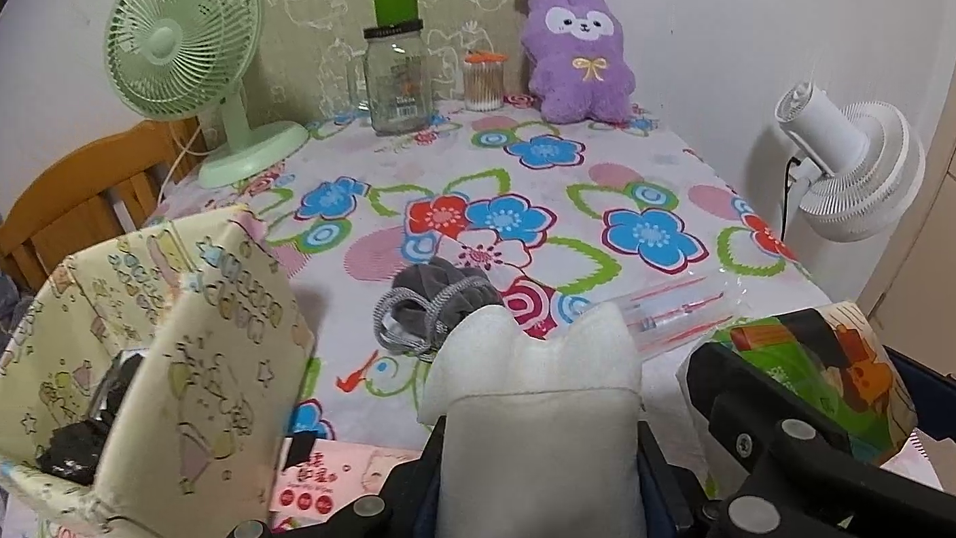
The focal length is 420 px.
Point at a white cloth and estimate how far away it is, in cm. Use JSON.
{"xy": [541, 515], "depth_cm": 8.5}
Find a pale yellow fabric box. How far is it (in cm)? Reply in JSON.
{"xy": [193, 288], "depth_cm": 11.6}
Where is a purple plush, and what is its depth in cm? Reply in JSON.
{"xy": [571, 37], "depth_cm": 43.4}
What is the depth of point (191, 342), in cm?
11.1
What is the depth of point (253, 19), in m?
0.272
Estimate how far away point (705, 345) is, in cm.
10.3
